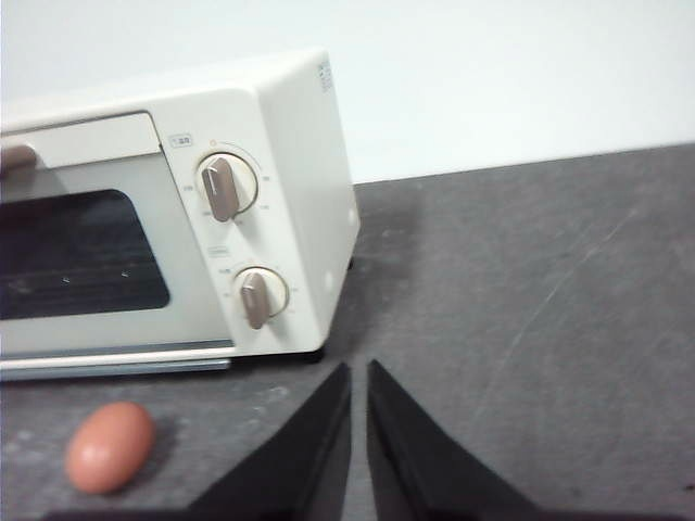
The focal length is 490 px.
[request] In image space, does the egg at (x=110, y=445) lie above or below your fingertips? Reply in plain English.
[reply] In the picture, the egg at (x=110, y=445) is below the fingertips.
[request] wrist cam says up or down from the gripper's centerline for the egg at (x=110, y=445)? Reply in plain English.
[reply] Move down in the image.
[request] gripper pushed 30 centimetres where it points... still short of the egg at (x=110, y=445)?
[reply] no
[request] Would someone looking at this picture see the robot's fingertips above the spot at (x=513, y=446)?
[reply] Yes.
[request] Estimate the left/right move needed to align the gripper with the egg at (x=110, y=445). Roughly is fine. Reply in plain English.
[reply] Best guess: 14 centimetres left.
